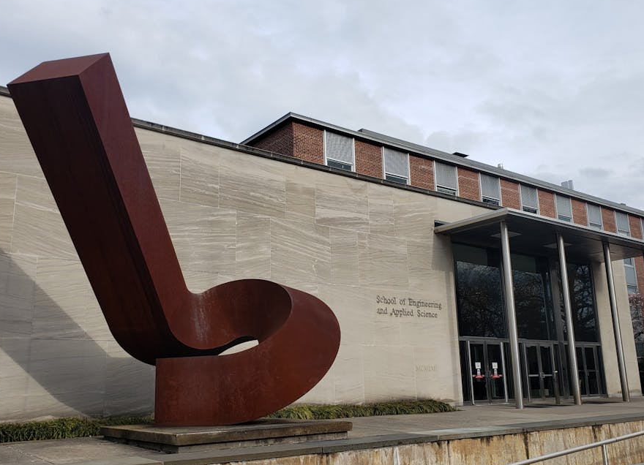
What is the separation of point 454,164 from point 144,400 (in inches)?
797

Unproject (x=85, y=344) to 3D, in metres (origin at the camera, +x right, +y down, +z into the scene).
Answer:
(-5.23, 2.49, 13.33)

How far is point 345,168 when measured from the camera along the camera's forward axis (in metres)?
24.9

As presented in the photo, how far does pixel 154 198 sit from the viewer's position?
9.13 metres

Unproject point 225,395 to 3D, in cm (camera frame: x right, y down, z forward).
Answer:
(-146, 247, 909)

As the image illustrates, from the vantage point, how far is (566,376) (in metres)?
24.5

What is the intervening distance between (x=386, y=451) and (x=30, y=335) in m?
8.35

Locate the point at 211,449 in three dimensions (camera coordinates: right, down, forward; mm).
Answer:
(-1457, 2873, 7913)

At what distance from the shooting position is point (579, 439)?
1050cm

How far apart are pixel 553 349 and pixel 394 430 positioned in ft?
50.1

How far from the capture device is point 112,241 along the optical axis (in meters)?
8.74

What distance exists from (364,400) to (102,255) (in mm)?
10575

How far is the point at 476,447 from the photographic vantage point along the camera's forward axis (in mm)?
9303

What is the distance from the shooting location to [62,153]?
8.17m

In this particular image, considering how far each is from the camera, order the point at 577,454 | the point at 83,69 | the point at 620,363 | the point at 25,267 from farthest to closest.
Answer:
the point at 620,363 > the point at 25,267 > the point at 577,454 > the point at 83,69

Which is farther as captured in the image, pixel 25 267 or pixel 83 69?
pixel 25 267

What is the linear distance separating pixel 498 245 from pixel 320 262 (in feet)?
28.0

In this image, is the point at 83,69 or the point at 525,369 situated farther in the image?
the point at 525,369

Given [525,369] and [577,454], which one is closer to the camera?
[577,454]

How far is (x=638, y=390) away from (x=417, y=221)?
48.2ft

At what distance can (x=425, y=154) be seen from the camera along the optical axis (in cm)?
2800

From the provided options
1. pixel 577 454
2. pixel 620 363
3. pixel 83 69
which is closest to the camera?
pixel 83 69

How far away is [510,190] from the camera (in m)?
32.3
